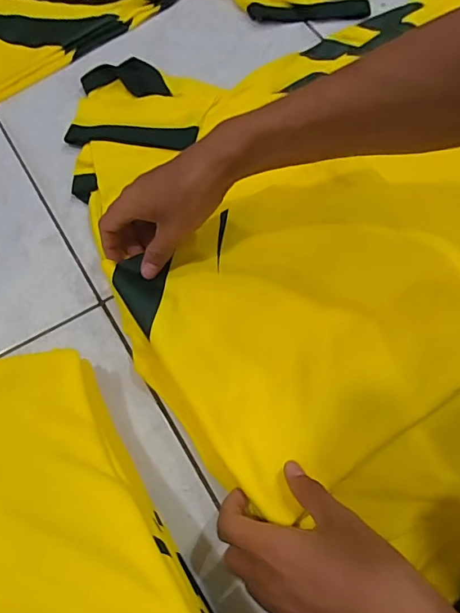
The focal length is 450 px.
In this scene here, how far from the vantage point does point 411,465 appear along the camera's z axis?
1.285 ft

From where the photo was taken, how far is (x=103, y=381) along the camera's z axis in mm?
408

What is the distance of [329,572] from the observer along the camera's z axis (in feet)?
0.85

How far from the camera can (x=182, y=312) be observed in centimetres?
39.9

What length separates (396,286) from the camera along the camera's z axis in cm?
43.4

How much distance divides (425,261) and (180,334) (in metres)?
0.24

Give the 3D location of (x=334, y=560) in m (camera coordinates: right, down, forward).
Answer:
(0.060, 0.151, 0.263)

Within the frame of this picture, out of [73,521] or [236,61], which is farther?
[236,61]

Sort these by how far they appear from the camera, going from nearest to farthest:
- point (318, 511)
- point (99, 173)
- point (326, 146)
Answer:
point (318, 511) → point (326, 146) → point (99, 173)

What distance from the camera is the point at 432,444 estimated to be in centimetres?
39.8

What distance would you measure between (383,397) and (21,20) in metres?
0.62

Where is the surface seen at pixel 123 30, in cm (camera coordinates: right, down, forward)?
(-13.7, -34.4, 58.0)

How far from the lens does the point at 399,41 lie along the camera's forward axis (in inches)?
12.04

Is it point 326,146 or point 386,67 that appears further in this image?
point 326,146

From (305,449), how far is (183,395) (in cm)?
10.8

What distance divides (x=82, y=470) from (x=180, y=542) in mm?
130

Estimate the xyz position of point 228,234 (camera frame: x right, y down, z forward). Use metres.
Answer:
(-0.004, -0.069, 0.454)

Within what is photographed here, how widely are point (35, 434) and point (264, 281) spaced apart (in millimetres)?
243

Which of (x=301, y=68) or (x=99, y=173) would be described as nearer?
(x=99, y=173)

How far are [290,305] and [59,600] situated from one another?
0.29 m

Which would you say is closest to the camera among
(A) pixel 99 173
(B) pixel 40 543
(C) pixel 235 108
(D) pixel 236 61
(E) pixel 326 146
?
(B) pixel 40 543

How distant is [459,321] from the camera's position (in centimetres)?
42.9

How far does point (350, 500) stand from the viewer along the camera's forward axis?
1.246 feet
